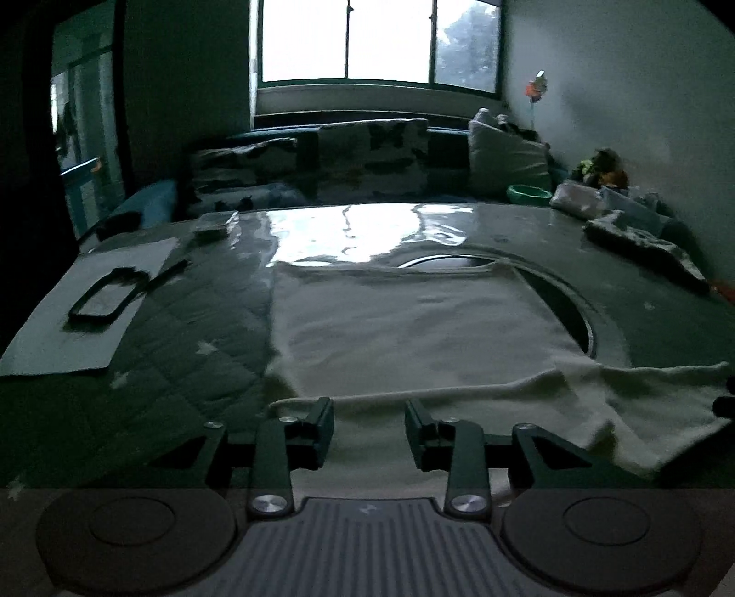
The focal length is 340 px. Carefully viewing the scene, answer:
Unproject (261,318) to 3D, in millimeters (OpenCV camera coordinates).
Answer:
(-102, -5, 308)

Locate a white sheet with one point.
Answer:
(41, 340)

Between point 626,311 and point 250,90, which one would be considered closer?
point 626,311

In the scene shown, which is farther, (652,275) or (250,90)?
(250,90)

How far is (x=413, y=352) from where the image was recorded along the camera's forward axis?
27.6cm

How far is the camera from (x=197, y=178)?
4.754 ft

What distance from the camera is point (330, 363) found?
25.9 cm

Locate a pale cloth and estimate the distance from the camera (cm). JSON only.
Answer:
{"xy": [414, 331], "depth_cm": 29.9}

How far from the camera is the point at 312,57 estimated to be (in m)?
1.96

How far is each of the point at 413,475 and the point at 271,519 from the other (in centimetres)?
13.5

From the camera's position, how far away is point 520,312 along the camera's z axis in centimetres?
33.1

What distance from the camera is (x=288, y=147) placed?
1564 millimetres

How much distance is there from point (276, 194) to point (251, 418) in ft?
4.94

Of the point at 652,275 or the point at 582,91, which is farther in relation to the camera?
the point at 582,91

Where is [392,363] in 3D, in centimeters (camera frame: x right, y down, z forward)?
(1.7, 3.1, 26.3)

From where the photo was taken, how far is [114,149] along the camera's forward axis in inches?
101.42

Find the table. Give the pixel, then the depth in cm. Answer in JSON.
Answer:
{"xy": [367, 229], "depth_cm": 49.2}

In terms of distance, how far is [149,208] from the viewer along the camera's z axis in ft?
3.58

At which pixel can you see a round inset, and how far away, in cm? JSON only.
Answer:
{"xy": [569, 302], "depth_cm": 35.6}

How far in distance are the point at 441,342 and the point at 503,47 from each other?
10.466 ft

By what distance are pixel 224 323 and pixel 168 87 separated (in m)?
1.91
